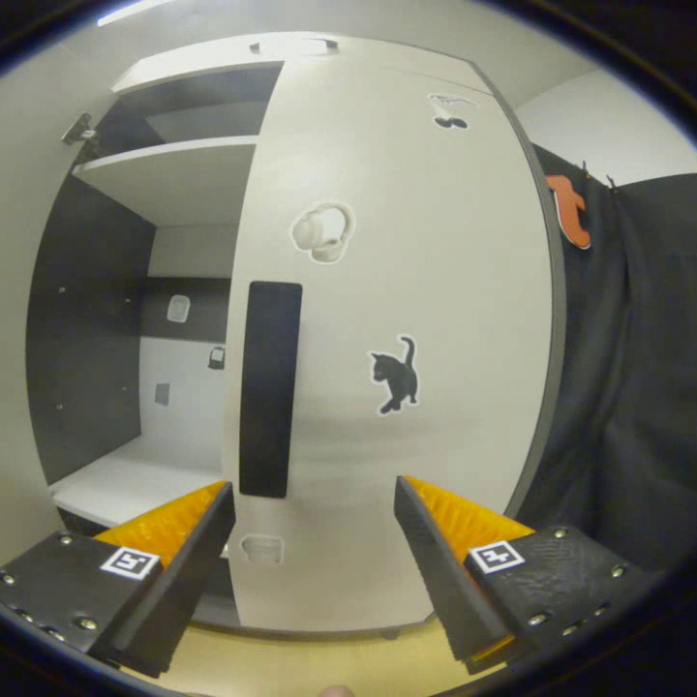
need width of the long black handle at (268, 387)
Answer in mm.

Roughly 28 millimeters.

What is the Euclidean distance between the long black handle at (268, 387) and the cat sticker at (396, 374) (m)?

Roughly 0.086 meters.

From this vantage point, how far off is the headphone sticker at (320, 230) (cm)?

Roughly 19.1 centimeters.

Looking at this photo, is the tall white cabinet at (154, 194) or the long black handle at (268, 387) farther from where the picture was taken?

The tall white cabinet.

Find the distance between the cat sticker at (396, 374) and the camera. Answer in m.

Roughly 0.197 meters.

